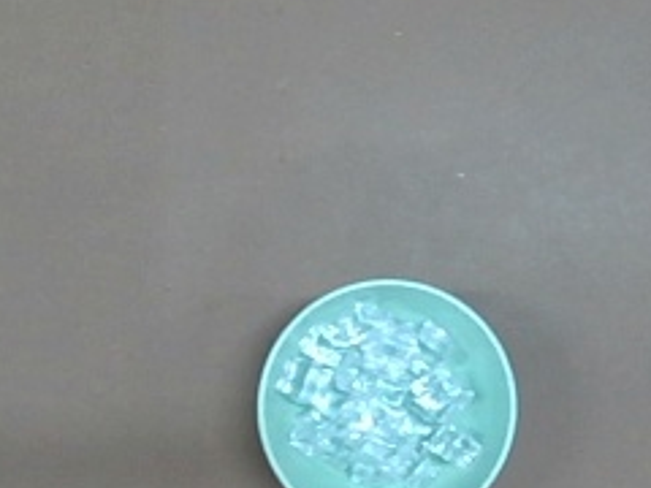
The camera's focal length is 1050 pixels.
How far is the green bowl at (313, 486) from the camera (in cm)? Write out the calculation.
Real size ≈ 13.7 cm
Edges: (256, 408), (516, 408)
Size in pixels = 516 − 256 = 260 px
Depth = focal length × real size / size in pixels = 1050 × 13.7 / 260 = 55.3 cm
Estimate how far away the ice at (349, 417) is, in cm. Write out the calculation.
Real size ≈ 9.6 cm
Edges: (294, 445), (451, 366)
Size in pixels = √((451 − 294)² + (445 − 366)²) = 176 px
Depth = focal length × real size / size in pixels = 1050 × 9.6 / 176 = 57.3 cm
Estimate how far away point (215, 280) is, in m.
0.591
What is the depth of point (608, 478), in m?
0.608
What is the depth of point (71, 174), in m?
0.583
